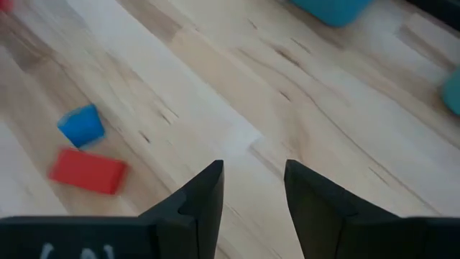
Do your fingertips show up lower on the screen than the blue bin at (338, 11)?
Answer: Yes
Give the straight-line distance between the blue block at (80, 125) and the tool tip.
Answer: About 19 cm
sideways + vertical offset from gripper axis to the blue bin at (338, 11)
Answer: Right 9 cm, then up 9 cm
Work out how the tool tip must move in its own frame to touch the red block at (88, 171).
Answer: Left 14 cm, then down 5 cm, then forward 8 cm
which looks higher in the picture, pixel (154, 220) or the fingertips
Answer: The fingertips
